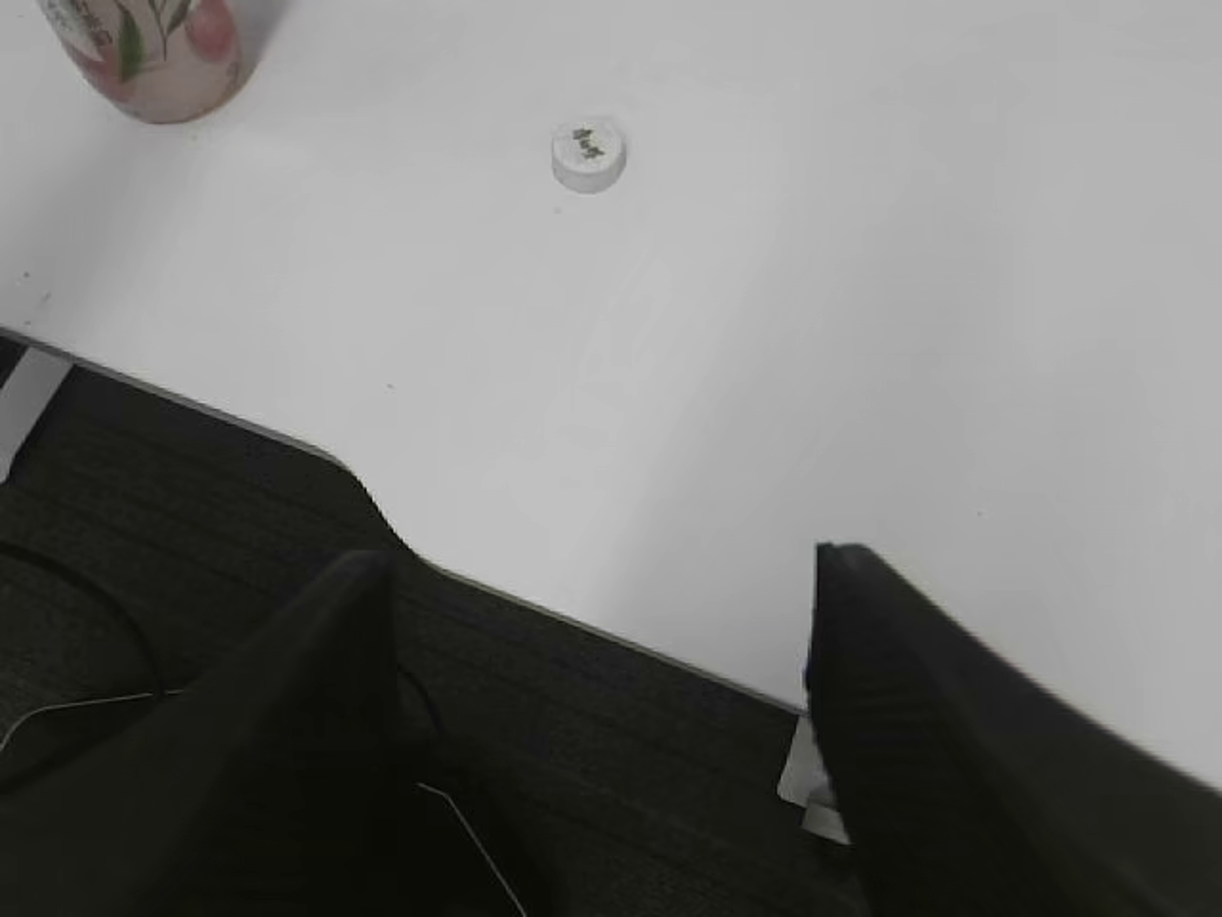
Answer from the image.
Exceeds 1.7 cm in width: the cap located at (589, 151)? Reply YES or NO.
YES.

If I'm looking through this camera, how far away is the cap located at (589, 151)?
I'd say 37 cm.

